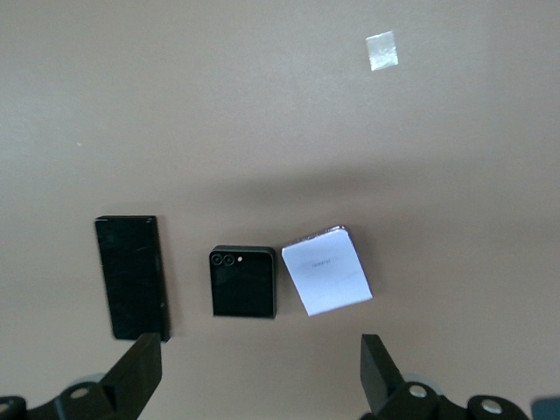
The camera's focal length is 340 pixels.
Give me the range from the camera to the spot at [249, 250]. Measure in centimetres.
36.3 centimetres

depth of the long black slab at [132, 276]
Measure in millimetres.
390 millimetres

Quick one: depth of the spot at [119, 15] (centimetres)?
32.5 centimetres

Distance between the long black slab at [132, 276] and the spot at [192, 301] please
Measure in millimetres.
74 millimetres

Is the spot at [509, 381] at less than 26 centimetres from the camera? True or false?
false

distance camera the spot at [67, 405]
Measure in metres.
0.098 metres

